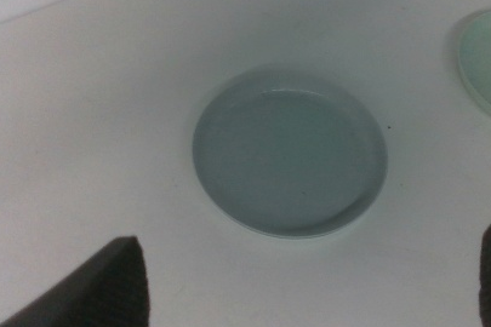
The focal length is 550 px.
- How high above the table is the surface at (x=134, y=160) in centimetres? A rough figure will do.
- 0 cm
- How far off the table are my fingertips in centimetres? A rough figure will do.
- 34 cm
